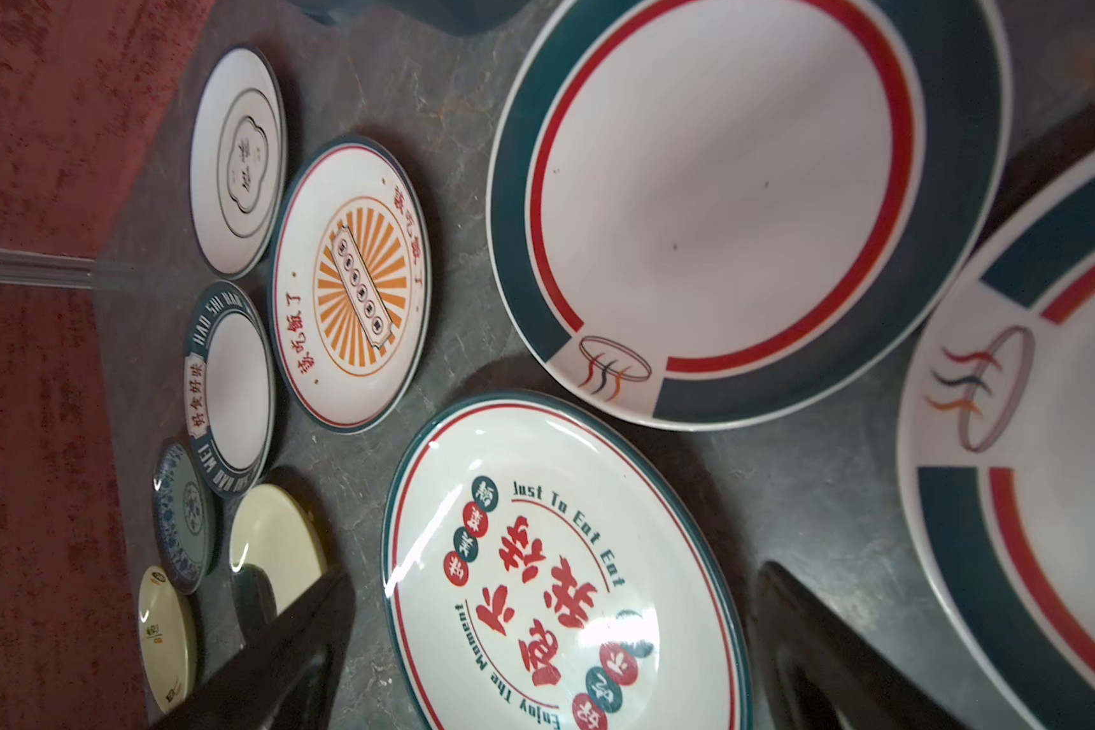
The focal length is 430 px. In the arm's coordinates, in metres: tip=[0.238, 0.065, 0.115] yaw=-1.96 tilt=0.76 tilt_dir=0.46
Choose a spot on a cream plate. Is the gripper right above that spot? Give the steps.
Cream plate: at (349, 280)
Where the gripper would land: (668, 491)
Error right in the image ≈ -0.224 m
Error up in the image ≈ 0.096 m
Image right, in the arm's axes = (cos(yaw), sin(yaw)) = (cos(-1.96), sin(-1.96)) = (-0.379, -0.925)
Image up, in the arm's axes = (-sin(yaw), cos(yaw)) = (0.925, -0.379)
Move = error right · image right + error up · image up = -0.224 · (-0.379, -0.925) + 0.096 · (0.925, -0.379) = (0.174, 0.171) m
Target = tip + move = (0.238, 0.065) + (0.174, 0.171) = (0.412, 0.236) m
Distance to move = √(0.174² + 0.171²) = 0.244 m
Lined up (within 0.02 m)? 0.244 ≥ 0.02, so no
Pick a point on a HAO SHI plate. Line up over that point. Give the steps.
HAO SHI plate: at (748, 155)
Where the gripper would land: (668, 491)
Error right in the image ≈ 0.026 m
Error up in the image ≈ 0.118 m
Image right, in the arm's axes = (cos(yaw), sin(yaw)) = (cos(-1.96), sin(-1.96)) = (-0.379, -0.925)
Image up, in the arm's axes = (-sin(yaw), cos(yaw)) = (0.925, -0.379)
Move = error right · image right + error up · image up = 0.026 · (-0.379, -0.925) + 0.118 · (0.925, -0.379) = (0.099, -0.069) m
Target = tip + move = (0.238, 0.065) + (0.099, -0.069) = (0.337, -0.004) m
Distance to move = √(0.099² + (-0.069)²) = 0.121 m
Lined up to begin with (within 0.02 m)? 0.121 ≥ 0.02, so no
